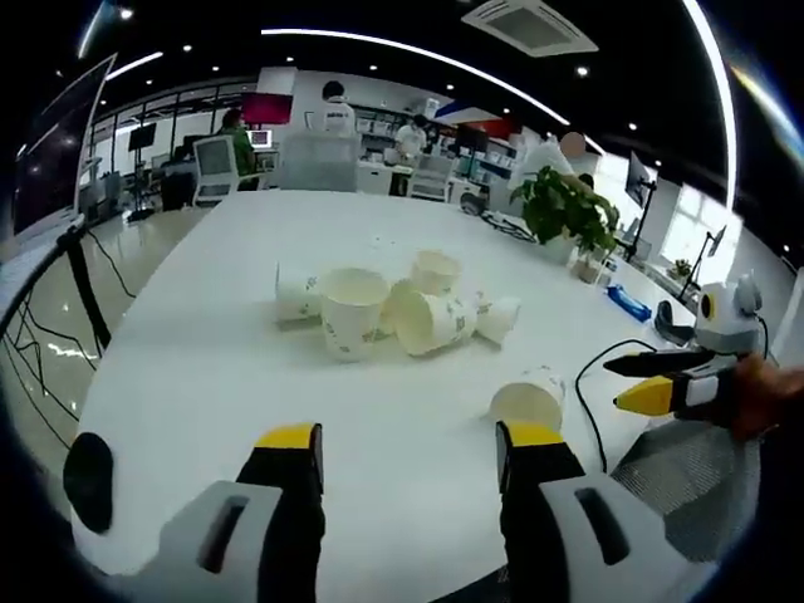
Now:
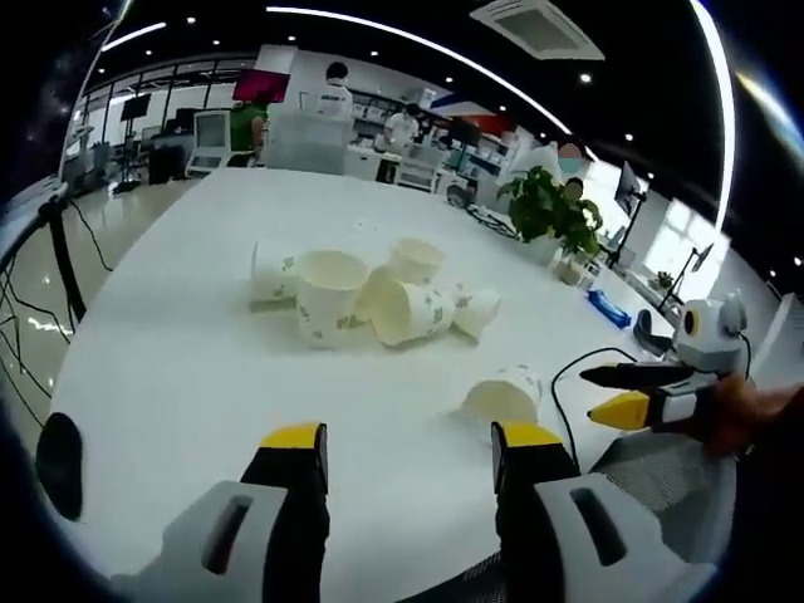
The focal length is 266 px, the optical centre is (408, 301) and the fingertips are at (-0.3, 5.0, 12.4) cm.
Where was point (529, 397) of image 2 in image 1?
[552, 396]
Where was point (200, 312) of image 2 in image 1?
[226, 333]
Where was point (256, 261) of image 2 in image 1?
[280, 282]
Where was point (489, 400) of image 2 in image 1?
[513, 402]
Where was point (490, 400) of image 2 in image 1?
[514, 401]
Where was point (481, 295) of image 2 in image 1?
[501, 302]
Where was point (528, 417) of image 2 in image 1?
[552, 416]
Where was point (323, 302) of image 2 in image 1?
[347, 317]
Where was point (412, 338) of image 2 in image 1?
[437, 347]
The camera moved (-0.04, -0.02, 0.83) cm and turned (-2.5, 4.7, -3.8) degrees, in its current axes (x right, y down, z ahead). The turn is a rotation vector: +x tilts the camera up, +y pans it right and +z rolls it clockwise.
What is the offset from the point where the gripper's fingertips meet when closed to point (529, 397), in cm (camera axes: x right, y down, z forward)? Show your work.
In image 1: (552, 396)
Lens distortion: too large to triangulate
Estimated depth ≈ 20.0 cm
Right of the camera ≈ 10.3 cm
Down from the camera ≈ 8.2 cm
From the fingertips = (right, down, depth) - fingertips = (10.3, 8.2, 20.0) - (-0.3, 5.0, 12.4) = (10.6, 3.2, 7.6) cm
If I closed now, would that point be between the fingertips? no
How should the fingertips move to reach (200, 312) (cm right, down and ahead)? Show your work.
In image 1: (226, 333)
Lens distortion: too large to triangulate
Estimated depth ≈ 24.0 cm
Right of the camera ≈ -24.3 cm
Down from the camera ≈ 1.2 cm
From the fingertips = (right, down, depth) - fingertips = (-24.3, 1.2, 24.0) - (-0.3, 5.0, 12.4) = (-24.0, -3.8, 11.6) cm
If I closed now, would that point be between the fingertips? no
